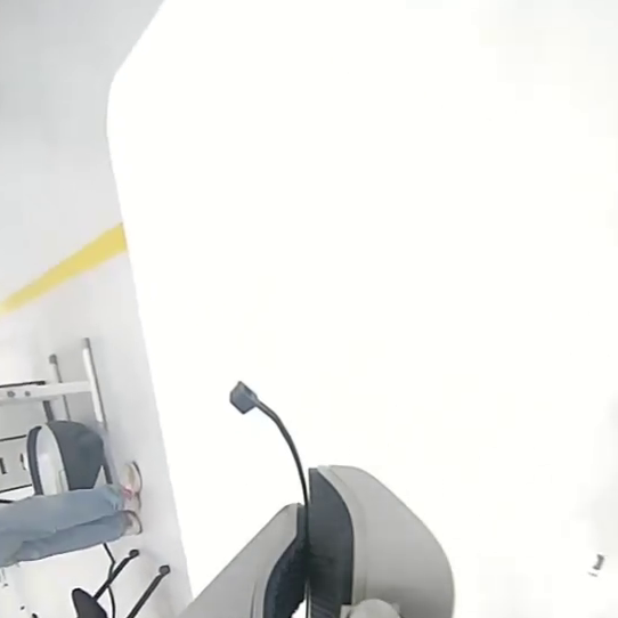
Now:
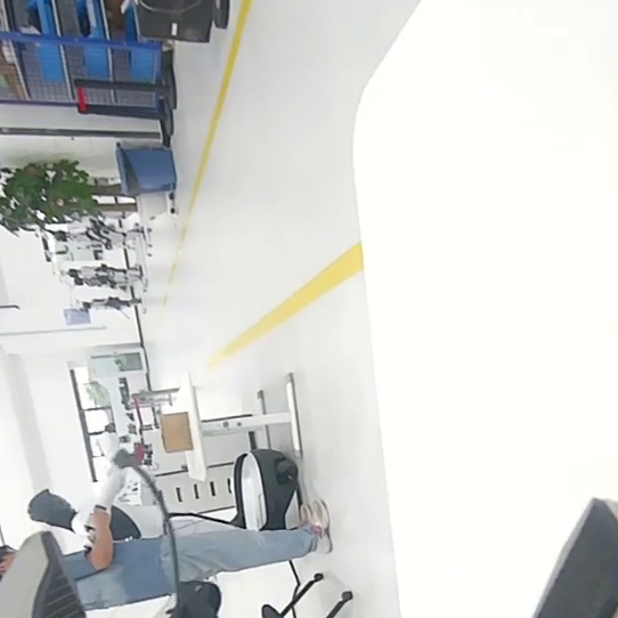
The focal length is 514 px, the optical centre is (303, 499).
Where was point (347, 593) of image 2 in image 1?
[164, 567]
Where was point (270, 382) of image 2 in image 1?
[64, 346]
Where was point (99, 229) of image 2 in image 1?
out of view
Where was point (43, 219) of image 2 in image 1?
out of view
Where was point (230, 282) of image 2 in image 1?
[5, 225]
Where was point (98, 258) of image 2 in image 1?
out of view
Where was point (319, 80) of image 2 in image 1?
[94, 10]
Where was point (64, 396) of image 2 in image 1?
out of view
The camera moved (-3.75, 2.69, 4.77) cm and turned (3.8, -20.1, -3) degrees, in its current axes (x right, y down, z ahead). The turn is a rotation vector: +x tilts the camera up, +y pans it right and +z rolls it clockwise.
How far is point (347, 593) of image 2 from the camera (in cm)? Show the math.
Same point in image 1: (164, 567)
Lens distortion: small
Corrected for the turn = (164, 567) rotated by (-3.8, 20.1, 3) degrees = (343, 597)
Shift in x = 343 - 347 = -4 px, too small to triangulate
Estimated depth: about 267.7 cm
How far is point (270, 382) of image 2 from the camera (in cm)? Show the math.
Same point in image 1: (64, 346)
Lens distortion: small
Corrected for the turn = (64, 346) rotated by (-3.8, 20.1, 3) degrees = (268, 388)
Shift in y = 388 - 382 = 6 px, too small to triangulate
Estimated depth: about 333.5 cm
